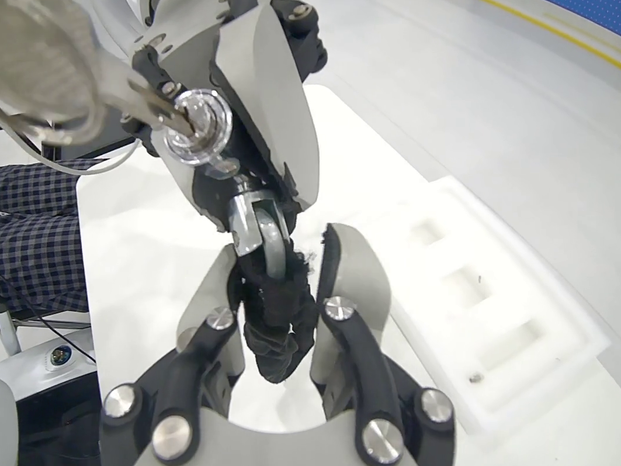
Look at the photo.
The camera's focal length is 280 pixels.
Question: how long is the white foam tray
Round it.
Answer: About 32cm, I think.

